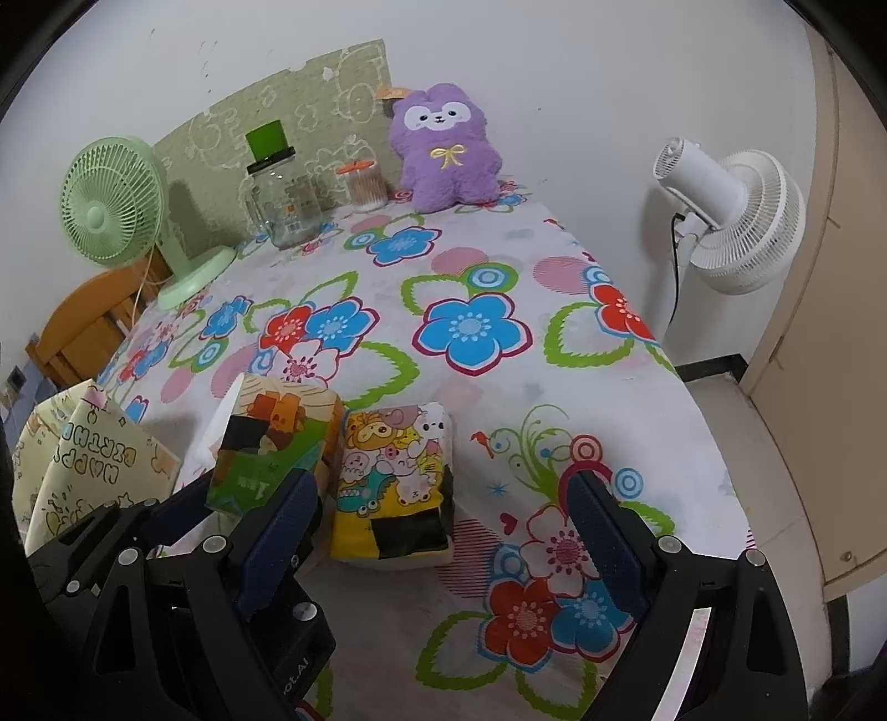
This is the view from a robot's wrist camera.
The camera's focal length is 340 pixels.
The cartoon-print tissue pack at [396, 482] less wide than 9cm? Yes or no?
Yes

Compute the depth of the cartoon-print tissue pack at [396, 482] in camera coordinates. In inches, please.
5.4in

